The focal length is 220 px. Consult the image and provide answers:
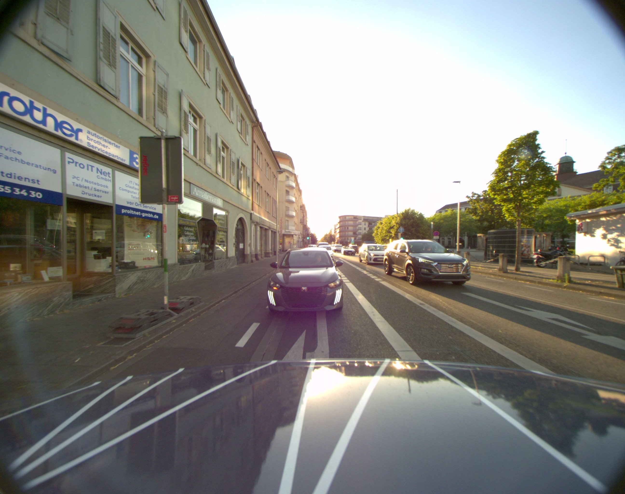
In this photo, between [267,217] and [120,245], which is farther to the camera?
[267,217]

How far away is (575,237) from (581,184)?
90532 millimetres

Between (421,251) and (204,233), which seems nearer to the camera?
(421,251)

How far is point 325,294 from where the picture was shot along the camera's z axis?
4.69 m

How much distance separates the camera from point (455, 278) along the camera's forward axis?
7.06 metres

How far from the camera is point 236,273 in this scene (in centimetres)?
1144

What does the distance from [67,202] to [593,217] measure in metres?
27.7

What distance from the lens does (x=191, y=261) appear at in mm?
9179

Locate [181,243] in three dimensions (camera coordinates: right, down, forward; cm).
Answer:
(-544, -26, 902)

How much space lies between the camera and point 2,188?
11.7 feet

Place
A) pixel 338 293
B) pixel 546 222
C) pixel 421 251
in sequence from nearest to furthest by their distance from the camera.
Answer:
pixel 338 293
pixel 421 251
pixel 546 222

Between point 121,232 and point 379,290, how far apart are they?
27.9 ft

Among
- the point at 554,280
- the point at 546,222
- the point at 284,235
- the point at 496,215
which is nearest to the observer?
the point at 554,280

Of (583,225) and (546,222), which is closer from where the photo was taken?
(583,225)

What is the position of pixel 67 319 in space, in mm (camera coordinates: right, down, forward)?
(-4909, 1392, 4376)

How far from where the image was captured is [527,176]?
10.8 meters

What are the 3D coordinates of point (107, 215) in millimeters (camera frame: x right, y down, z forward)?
(-5037, -825, 5367)

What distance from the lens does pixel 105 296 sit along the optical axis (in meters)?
5.38

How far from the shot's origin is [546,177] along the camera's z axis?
11028mm

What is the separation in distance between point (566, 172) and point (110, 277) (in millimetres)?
123400

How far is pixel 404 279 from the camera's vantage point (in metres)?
8.20

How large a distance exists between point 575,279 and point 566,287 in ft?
9.20

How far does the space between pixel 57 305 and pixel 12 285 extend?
757mm
